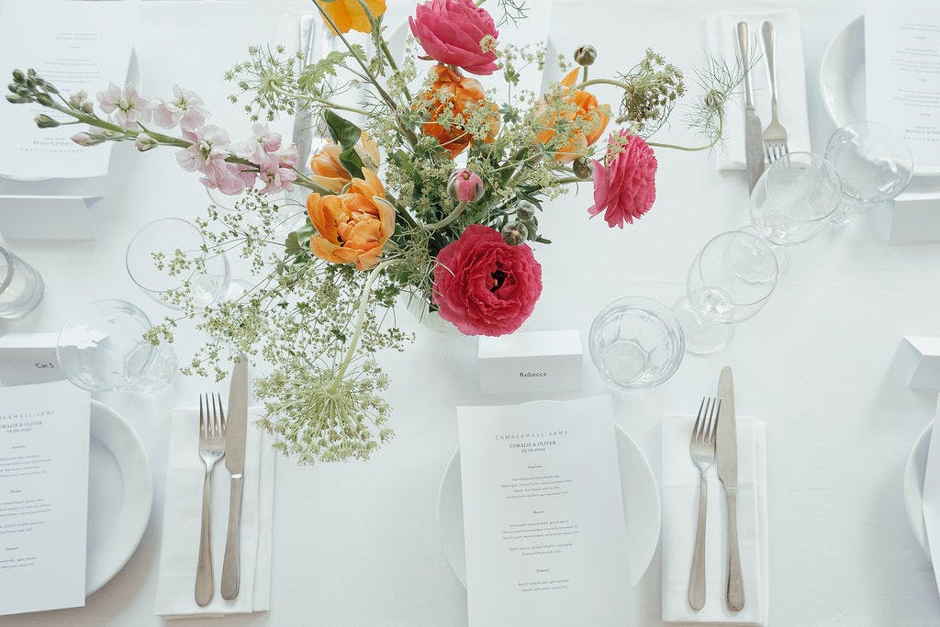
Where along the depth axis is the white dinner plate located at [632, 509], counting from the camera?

The camera sees the white dinner plate located at [632, 509] at a depth of 81.7 cm.

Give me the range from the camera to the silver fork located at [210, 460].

From the viewpoint of this photo, the silver fork located at [210, 460] is 85.0 cm away.

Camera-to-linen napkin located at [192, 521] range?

From the lens, the linen napkin located at [192, 521] is about 83.3 cm away.

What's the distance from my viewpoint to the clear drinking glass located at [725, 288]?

The range from the camera to the clear drinking glass located at [725, 288] is 89.5 cm.

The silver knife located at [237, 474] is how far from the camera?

The distance between the lens and the silver knife located at [237, 474] is 84.5 cm.

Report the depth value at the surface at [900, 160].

The camera is separated from the surface at [900, 160] by 88.8 cm.

